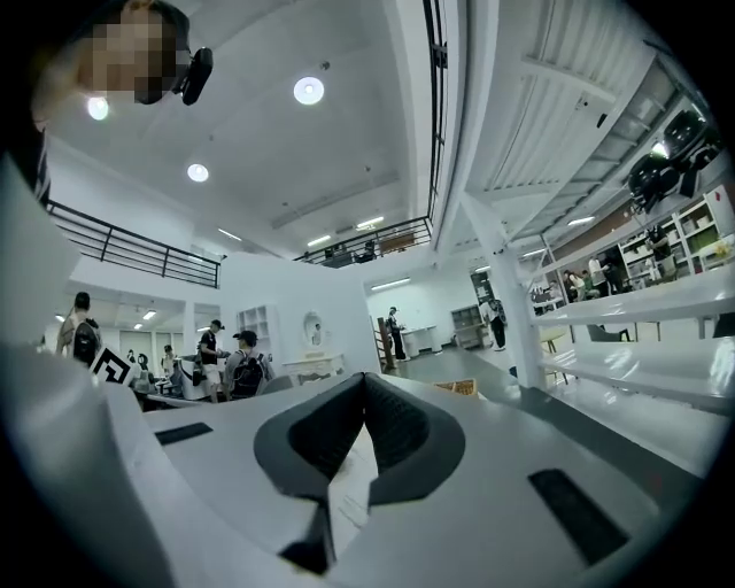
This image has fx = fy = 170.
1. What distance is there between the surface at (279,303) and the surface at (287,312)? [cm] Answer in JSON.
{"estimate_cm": 27.4}
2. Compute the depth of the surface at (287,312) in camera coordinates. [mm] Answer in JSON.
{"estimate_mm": 3103}
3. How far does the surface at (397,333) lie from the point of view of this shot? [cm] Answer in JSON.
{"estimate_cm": 436.0}
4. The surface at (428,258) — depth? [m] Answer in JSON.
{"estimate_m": 4.241}
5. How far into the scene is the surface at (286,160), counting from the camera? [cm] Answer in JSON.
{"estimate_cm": 356.1}
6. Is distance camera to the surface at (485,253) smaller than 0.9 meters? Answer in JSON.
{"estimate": false}
